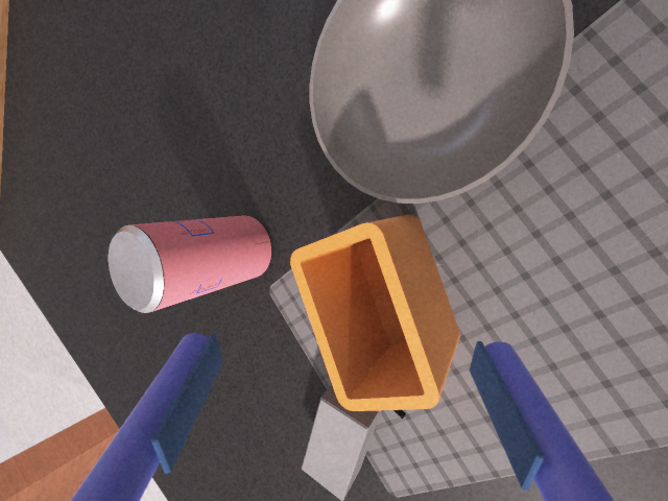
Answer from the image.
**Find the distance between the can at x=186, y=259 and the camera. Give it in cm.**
Roughly 22.7 centimetres

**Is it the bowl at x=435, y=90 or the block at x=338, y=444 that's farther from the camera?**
The block

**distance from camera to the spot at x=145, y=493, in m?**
Roughly 1.977 metres

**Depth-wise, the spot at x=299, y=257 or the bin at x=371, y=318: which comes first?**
The spot at x=299, y=257

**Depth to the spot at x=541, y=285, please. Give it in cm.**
Roughly 20.6 centimetres

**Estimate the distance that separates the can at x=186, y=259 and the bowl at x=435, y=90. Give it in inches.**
Roughly 8.5 inches

